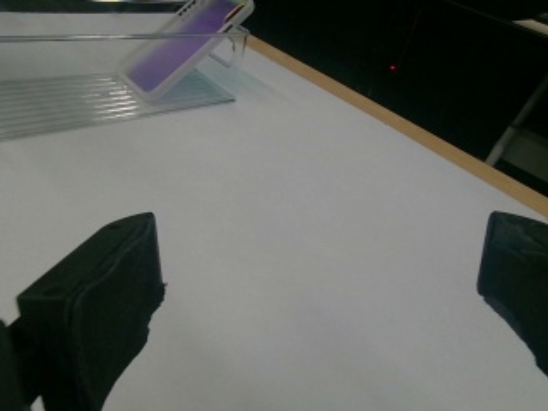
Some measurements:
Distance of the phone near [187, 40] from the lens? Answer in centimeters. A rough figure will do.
37 centimetres.

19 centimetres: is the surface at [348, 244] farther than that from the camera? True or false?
True.

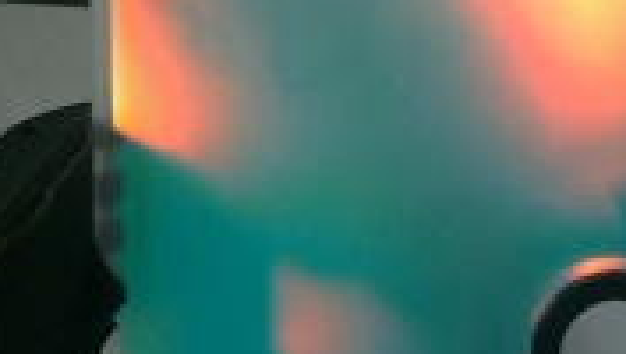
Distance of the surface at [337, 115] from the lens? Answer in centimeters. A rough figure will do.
9 centimetres.

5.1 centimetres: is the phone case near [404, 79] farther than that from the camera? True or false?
True.

